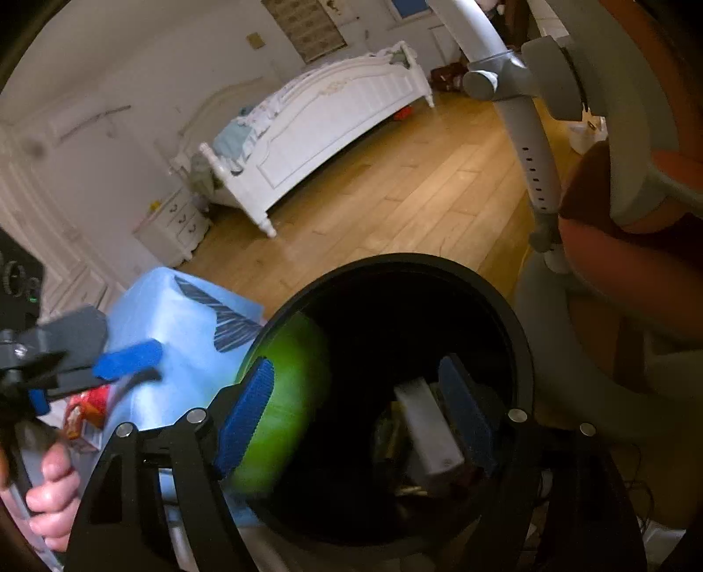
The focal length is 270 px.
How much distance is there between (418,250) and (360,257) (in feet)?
0.792

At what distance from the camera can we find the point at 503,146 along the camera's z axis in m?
1.119

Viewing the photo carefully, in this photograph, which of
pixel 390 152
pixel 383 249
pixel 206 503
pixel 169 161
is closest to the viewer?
pixel 206 503

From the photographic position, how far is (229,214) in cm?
246.1

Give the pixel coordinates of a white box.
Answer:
(431, 436)

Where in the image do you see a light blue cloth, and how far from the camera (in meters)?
[176,326], 0.211 meters

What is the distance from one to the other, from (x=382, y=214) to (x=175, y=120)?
3.129 m

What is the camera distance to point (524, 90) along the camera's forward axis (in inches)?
8.82

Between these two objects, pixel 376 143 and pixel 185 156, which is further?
pixel 185 156

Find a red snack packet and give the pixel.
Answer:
(86, 412)

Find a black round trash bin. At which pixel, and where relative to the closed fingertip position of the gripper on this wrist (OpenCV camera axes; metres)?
(519, 335), offset (0.113, -0.008, 0.033)

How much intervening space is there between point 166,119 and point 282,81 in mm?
1695

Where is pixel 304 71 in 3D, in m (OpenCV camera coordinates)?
(-0.700, -3.198, 2.909)

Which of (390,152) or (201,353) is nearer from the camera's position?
(201,353)

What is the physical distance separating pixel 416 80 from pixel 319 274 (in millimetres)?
2067

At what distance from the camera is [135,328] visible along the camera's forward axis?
0.234 m

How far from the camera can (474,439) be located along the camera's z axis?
0.243 feet

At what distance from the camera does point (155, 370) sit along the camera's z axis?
0.169 meters

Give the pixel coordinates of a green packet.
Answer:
[286, 396]

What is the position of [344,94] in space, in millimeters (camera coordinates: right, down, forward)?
(-59, -1368, 1506)

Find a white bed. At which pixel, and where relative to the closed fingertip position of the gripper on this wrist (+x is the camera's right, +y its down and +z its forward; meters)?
(317, 132), offset (-0.234, -1.068, 1.389)

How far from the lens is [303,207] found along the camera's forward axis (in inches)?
65.28

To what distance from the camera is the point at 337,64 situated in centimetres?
136.2
